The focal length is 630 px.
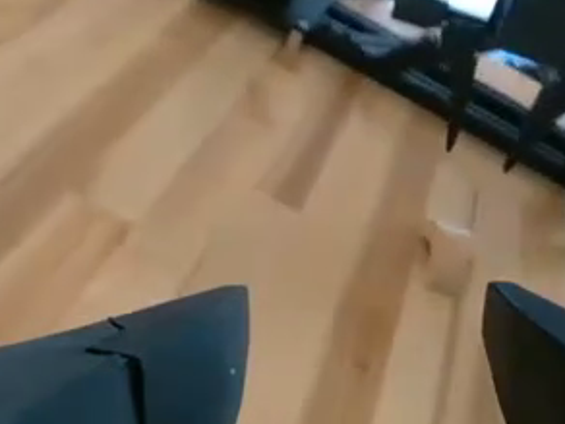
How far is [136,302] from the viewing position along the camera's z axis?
1.163ft

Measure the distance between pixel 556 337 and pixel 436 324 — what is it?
0.360 m

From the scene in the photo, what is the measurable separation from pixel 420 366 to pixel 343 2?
0.384 meters

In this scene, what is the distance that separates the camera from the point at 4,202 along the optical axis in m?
0.365

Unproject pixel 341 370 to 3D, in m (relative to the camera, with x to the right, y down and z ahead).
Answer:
(0.036, 0.095, 0.375)

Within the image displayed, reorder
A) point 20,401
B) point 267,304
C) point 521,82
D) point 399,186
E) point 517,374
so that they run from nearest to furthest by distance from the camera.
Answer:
point 20,401 → point 517,374 → point 267,304 → point 399,186 → point 521,82

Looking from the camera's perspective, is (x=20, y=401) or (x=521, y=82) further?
(x=521, y=82)

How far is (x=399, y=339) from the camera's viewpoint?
1.334 feet

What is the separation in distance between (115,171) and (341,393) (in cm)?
20.0

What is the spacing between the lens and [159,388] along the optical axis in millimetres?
72

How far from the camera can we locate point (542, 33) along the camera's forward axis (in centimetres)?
38.9

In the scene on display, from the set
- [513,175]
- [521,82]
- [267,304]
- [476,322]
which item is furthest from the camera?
[521,82]

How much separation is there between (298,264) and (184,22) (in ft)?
0.853

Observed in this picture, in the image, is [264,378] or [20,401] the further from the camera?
[264,378]

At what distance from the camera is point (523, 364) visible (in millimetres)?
88

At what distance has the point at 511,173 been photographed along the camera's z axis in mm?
593

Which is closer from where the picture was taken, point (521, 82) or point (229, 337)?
point (229, 337)

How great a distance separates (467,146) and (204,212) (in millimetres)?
296

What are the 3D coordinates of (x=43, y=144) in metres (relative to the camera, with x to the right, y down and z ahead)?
(-0.151, -0.043, 0.404)

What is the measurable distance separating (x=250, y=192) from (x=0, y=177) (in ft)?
0.524

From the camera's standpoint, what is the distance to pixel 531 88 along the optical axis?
65.7 centimetres

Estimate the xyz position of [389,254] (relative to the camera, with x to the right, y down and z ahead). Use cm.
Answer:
(7.9, 3.1, 45.6)

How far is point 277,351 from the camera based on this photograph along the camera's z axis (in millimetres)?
367
